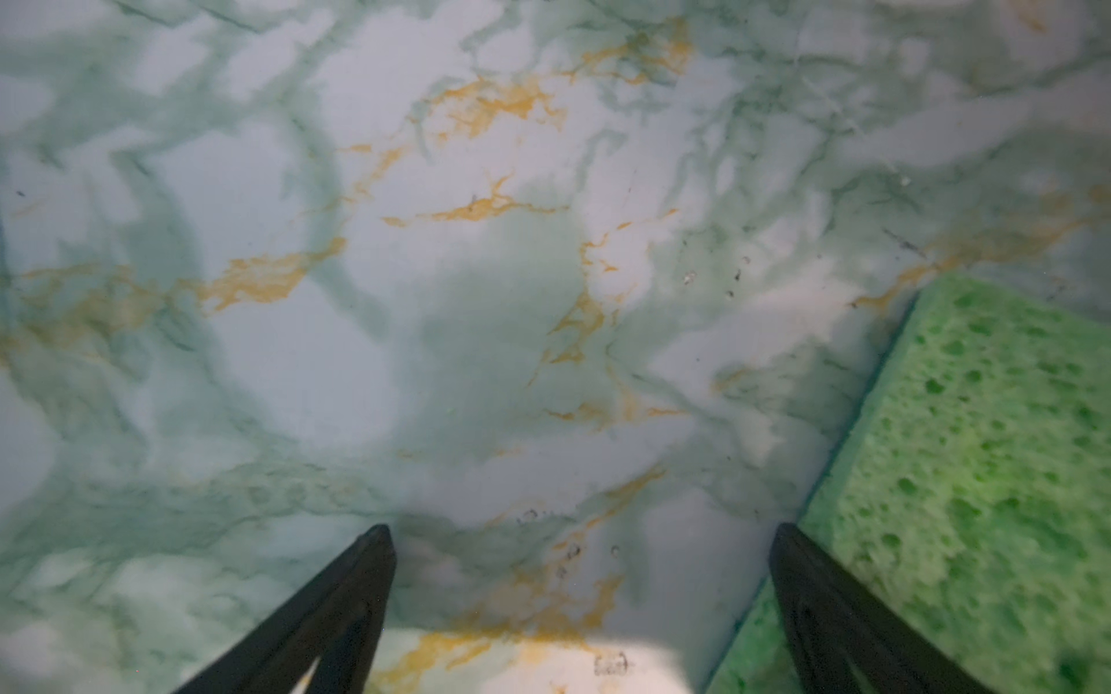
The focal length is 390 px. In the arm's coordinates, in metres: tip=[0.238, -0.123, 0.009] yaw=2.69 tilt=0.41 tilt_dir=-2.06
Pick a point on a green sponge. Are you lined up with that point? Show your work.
Green sponge: at (958, 509)
Spot straight below the gripper: (575, 534)
Gap right in the image ≈ 0.073 m
Gap up in the image ≈ 0.017 m
Image right, in the arm's axes = (cos(yaw), sin(yaw)) = (cos(2.69), sin(2.69)) = (-0.900, 0.436)
Image up, in the arm's axes = (-sin(yaw), cos(yaw)) = (-0.436, -0.900)
Move = gap right × image right + gap up × image up = 0.073 × (-0.900, 0.436) + 0.017 × (-0.436, -0.900) = (-0.073, 0.017) m
New position = tip + move = (0.238, -0.123) + (-0.073, 0.017) = (0.165, -0.106) m
Length of the move = √((-0.073)² + 0.017²) = 0.075 m
Lined up (within 0.02 m)? 0.075 ≥ 0.02, so no
